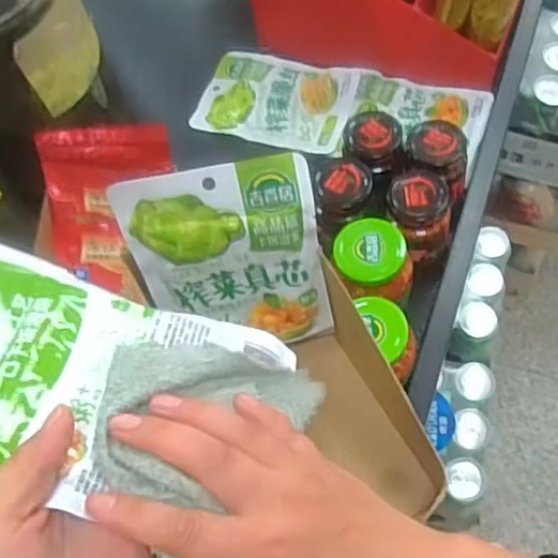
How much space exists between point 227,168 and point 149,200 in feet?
0.186

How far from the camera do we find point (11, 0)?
2.037ft

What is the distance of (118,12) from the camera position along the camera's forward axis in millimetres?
935

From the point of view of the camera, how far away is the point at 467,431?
0.885 metres

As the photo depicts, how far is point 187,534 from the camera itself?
31.8cm

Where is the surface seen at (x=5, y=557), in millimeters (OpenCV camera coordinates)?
(-112, 116, 308)

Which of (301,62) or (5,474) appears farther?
(301,62)

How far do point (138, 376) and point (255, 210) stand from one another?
159 mm

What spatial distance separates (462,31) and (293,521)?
58.0 centimetres

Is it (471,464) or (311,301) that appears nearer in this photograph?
(311,301)

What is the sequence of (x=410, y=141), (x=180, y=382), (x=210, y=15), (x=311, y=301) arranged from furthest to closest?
1. (x=210, y=15)
2. (x=410, y=141)
3. (x=311, y=301)
4. (x=180, y=382)

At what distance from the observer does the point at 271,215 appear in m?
0.475

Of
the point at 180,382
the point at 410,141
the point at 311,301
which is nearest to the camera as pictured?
the point at 180,382

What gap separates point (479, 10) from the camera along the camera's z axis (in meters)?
0.689

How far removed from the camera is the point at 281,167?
1.515ft

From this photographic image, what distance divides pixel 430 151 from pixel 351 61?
0.228 metres

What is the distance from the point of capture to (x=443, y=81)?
773 mm

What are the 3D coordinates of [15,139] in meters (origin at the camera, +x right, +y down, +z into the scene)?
(-0.254, -0.137, 0.714)

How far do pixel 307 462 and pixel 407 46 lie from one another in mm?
557

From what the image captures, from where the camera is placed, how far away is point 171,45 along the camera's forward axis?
0.943 m

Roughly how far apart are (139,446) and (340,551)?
0.105 metres

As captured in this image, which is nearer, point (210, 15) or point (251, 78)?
point (251, 78)

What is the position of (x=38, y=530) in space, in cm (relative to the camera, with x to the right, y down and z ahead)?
(-10.4, 11.0, 32.2)
